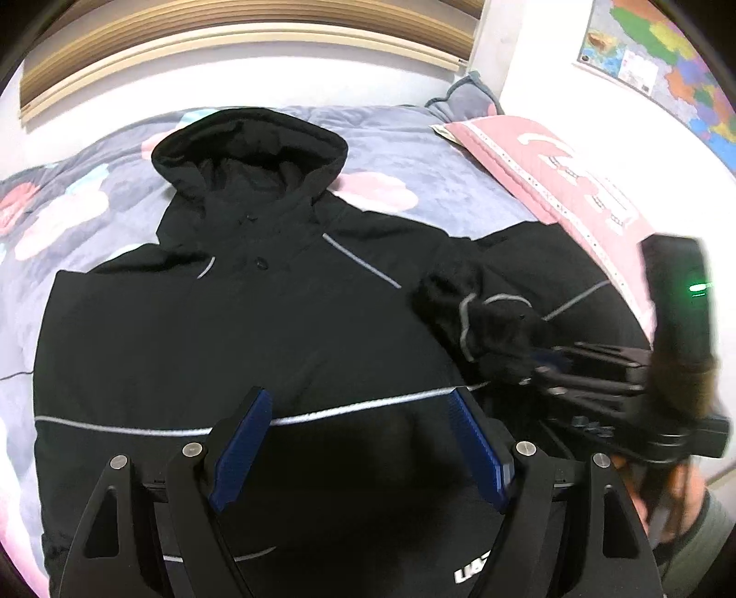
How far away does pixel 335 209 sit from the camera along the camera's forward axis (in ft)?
0.991

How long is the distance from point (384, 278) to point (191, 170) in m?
0.283

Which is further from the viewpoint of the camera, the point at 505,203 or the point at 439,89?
the point at 439,89

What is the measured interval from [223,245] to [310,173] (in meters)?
0.166

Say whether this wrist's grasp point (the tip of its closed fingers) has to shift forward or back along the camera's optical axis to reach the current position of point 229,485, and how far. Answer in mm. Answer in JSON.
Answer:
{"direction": "back", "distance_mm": 66}

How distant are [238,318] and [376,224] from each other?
0.178 m

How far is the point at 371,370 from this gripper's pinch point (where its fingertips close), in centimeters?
7.6

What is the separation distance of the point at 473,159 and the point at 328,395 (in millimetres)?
662

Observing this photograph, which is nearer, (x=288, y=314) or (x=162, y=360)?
(x=162, y=360)

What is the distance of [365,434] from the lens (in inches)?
6.85

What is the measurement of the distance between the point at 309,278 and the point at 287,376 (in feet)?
0.314

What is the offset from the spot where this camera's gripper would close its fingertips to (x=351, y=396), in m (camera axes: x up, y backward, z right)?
(-0.022, -0.060, -0.008)

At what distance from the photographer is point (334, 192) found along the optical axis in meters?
0.382

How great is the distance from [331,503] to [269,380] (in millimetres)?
93

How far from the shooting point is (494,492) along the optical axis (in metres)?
0.063

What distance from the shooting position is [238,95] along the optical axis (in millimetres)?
520

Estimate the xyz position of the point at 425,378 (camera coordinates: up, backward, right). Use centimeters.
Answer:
(-5.0, -20.9, 4.8)

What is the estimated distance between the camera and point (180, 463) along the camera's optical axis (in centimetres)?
6.0

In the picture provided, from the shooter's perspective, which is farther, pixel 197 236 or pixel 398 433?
pixel 197 236

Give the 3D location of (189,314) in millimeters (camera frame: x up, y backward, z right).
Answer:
(-1, -203, -143)

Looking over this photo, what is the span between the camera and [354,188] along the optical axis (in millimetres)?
397

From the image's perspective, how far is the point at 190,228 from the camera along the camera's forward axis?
9.50 inches

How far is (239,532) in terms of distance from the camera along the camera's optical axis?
0.380 ft

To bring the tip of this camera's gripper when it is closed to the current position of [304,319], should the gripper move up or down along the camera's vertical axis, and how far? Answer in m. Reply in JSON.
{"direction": "up", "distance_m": 0.030}

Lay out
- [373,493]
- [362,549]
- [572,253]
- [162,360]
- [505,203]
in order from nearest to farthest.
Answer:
[362,549], [373,493], [162,360], [572,253], [505,203]

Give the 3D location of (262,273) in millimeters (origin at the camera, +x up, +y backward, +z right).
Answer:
(36, -243, -91)

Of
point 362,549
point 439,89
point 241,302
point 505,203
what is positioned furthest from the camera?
point 439,89
